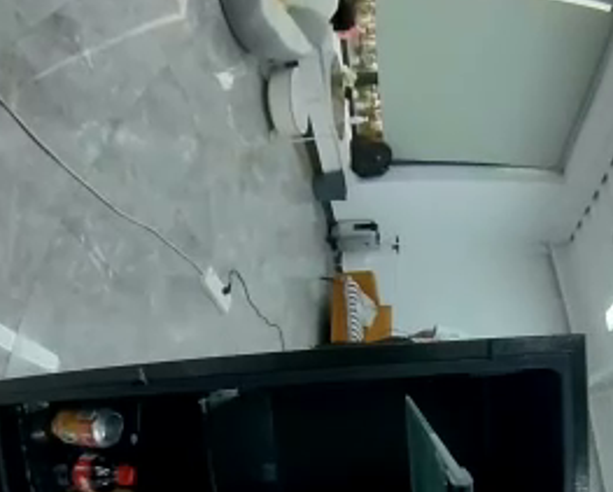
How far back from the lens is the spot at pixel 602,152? 263.3 cm
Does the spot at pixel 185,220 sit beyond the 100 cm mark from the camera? yes
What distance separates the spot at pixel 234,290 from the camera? 179.6 cm
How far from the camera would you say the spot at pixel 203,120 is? 171.2 cm
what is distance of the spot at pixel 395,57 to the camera 288.8 cm
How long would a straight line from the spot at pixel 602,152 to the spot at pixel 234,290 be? 329.7 cm
